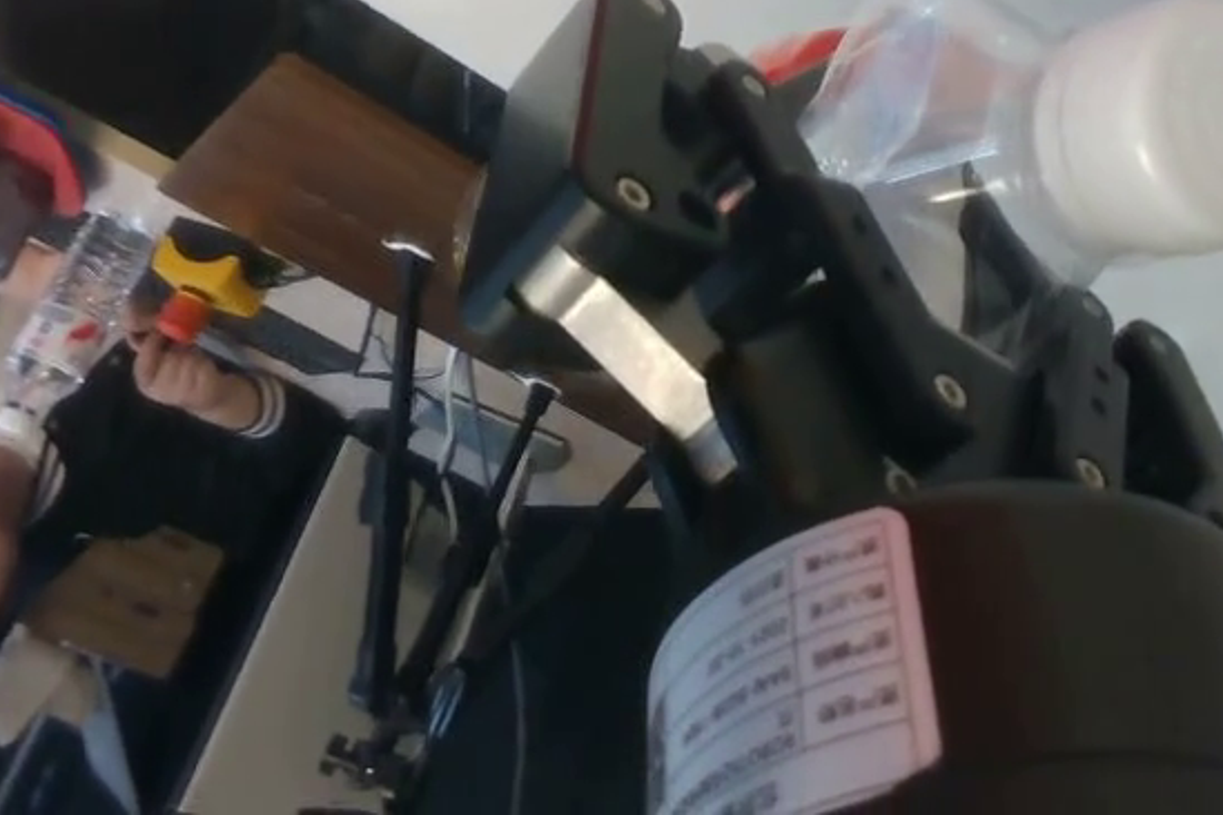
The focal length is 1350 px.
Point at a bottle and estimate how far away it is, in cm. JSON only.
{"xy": [59, 346], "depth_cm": 129.3}
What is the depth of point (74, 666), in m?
3.15
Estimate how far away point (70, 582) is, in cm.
315.9
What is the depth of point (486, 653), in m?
1.03
